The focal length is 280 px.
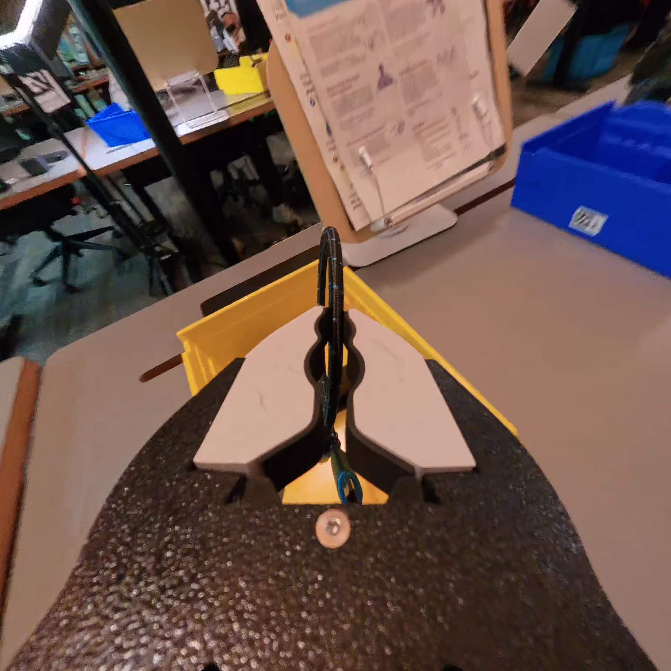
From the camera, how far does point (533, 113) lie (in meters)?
2.341

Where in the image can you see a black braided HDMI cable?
[331, 276]

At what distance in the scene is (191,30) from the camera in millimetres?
1069

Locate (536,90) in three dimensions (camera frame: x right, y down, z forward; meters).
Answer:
(1.857, -2.257, 2.595)

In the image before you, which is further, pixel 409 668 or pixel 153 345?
pixel 153 345

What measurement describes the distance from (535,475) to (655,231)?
495mm

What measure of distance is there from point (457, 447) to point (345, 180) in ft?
1.208

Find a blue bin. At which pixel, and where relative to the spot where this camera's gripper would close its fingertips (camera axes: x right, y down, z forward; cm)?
[599, 181], offset (35.6, -19.6, 23.6)

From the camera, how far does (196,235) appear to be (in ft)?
6.967

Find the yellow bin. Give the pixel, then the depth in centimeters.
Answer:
(254, 319), 36.6 centimeters

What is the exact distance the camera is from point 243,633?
0.038 m

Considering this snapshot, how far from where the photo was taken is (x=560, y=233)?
18.11 inches

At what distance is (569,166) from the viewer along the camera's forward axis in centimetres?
40.0

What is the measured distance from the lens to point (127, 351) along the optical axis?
1.544 feet

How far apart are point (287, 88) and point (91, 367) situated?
499 mm

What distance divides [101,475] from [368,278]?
456 millimetres

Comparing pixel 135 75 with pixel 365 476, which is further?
pixel 135 75

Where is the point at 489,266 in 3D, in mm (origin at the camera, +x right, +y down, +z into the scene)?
(243, -109, 445)

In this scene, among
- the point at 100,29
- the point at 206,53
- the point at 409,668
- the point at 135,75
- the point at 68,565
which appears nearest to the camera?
the point at 409,668

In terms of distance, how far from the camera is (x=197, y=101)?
58.70 inches
